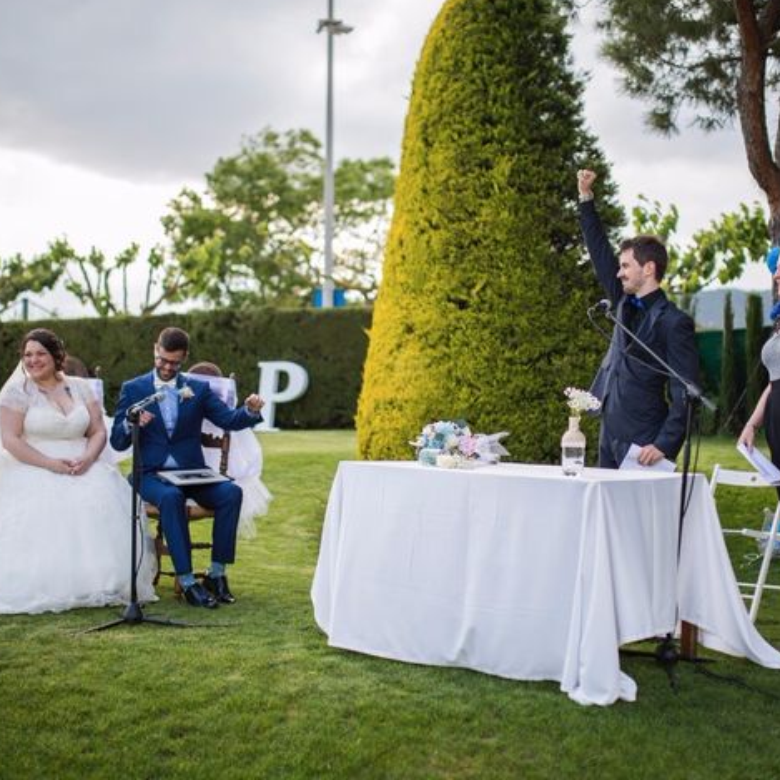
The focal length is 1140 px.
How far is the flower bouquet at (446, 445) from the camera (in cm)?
541.4
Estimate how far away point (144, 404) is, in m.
6.18
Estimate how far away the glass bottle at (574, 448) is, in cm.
508.2
